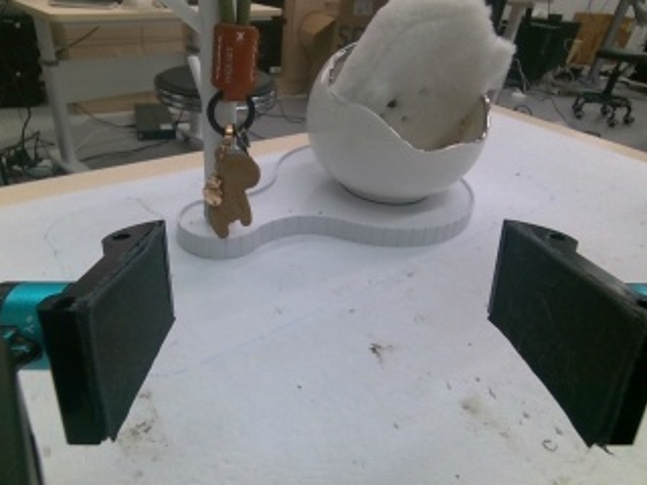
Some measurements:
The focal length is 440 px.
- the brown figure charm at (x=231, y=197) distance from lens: 262 mm
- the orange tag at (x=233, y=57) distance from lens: 225 mm
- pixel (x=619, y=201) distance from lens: 434 mm
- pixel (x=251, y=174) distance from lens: 256 mm
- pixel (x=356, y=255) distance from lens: 302 mm
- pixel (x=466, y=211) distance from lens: 352 mm
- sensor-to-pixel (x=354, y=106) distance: 286 mm
